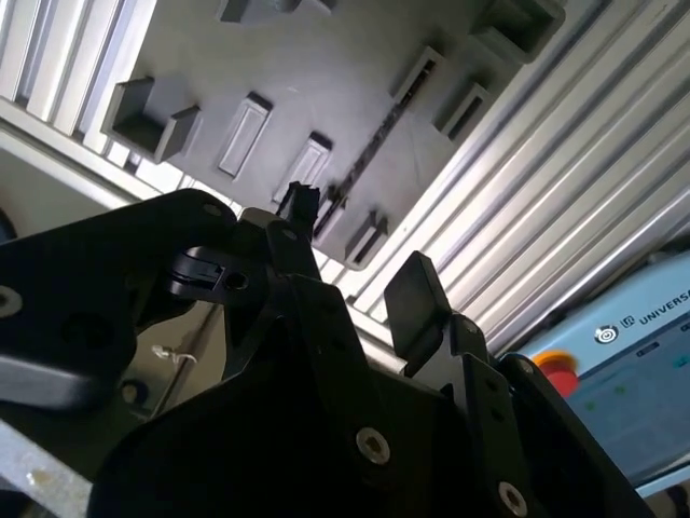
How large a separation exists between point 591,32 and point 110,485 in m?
0.320

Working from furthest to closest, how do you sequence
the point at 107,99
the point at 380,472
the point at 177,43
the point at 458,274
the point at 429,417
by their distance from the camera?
the point at 458,274
the point at 107,99
the point at 177,43
the point at 429,417
the point at 380,472

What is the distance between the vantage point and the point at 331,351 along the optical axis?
0.078 meters

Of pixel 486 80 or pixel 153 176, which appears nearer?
pixel 486 80

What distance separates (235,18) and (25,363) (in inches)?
9.65

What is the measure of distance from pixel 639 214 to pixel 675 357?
125mm

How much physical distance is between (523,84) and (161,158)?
0.772 feet

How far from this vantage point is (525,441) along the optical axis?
0.096 meters

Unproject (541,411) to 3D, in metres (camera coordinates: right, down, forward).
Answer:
(0.046, 0.035, 0.098)

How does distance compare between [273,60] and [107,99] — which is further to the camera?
[107,99]

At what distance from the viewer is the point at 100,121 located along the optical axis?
0.297 m

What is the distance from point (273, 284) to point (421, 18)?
0.733ft

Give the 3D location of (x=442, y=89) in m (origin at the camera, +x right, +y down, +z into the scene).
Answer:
(0.063, -0.107, 0.270)

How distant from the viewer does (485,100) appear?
253mm

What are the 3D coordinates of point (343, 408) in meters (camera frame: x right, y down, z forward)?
(0.000, 0.024, 0.067)

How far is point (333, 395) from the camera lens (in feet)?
0.225

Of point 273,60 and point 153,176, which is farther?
point 153,176

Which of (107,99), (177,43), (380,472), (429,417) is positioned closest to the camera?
(380,472)

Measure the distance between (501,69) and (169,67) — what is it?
0.210 meters

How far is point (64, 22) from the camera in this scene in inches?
10.56

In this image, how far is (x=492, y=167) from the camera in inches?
11.83

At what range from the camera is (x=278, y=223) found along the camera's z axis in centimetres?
11.7

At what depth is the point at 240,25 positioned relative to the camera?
0.258 meters
